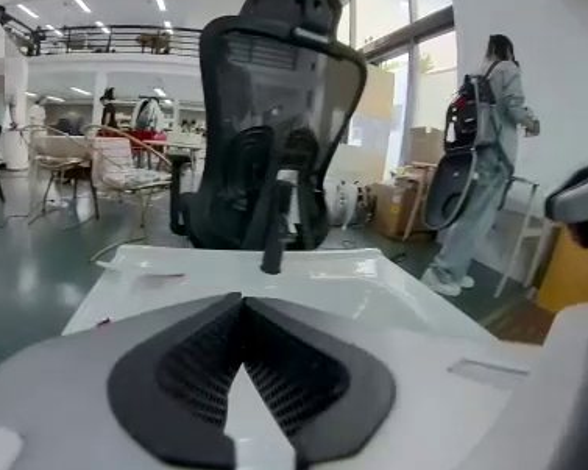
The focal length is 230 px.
Input: How far is the point located at (139,275) from the spot at (120,56)? Use a full sentence.
Output: From the point located at (139,275) to the spot at (120,56) it is 651.6 centimeters.
Input: Okay, the spot at (122,5) versus the point located at (139,275): which one's closer to the camera? Use a full sentence.
Output: The nearer to the camera, of the spot at (122,5) and the point located at (139,275), is the point located at (139,275).
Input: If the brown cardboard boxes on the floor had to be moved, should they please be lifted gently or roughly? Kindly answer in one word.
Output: Gently
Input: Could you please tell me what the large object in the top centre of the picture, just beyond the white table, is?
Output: It is an office chair with a mesh back.
Input: How far does the camera sit from the spot at (334,66)? Use a full sentence.
Output: From where the picture was taken, the spot at (334,66) is about 56.4 centimeters away.
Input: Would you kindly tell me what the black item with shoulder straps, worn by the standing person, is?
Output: It is a backpack.
